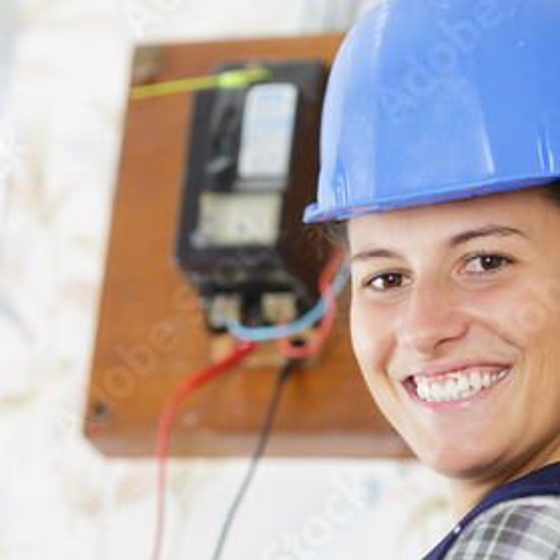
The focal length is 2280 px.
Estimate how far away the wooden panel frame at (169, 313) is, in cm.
168.2
